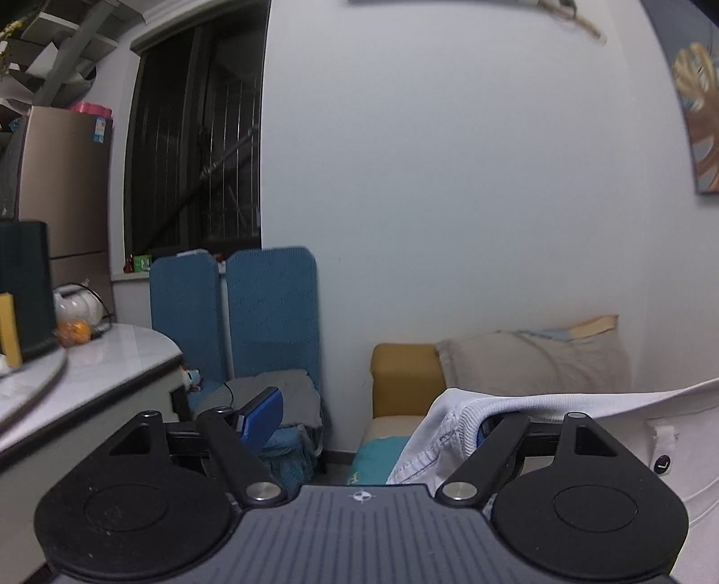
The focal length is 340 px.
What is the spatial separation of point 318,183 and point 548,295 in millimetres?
887

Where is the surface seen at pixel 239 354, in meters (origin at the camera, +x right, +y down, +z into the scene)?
(-0.470, 0.160, 1.226)

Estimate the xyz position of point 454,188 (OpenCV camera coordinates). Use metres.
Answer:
(0.304, -0.411, 1.026)

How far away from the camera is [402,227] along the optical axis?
1.084 metres

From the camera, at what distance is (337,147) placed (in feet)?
3.500

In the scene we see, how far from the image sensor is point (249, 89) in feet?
3.810

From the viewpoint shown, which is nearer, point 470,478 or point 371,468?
point 470,478

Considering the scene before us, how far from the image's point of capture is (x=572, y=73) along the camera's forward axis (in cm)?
83.0

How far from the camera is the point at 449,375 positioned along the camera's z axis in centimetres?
97.8

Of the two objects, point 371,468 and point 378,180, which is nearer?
point 371,468

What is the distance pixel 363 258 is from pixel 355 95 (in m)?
0.602

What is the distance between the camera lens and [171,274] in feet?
3.952

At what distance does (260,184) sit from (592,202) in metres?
1.216

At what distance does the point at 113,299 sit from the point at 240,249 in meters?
0.834

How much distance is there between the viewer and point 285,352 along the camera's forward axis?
1206mm

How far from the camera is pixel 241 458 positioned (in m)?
0.072

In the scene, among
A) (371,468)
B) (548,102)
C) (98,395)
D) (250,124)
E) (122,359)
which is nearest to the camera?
(98,395)

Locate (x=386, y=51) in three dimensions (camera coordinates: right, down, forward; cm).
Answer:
(9.1, -95.8, 95.2)

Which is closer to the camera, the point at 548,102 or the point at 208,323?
the point at 548,102

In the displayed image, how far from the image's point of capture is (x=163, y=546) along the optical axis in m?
0.038

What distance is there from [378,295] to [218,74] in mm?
1295

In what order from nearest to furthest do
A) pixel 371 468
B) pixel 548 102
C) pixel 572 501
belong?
pixel 572 501 → pixel 371 468 → pixel 548 102

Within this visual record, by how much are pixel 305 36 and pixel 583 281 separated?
1409 mm
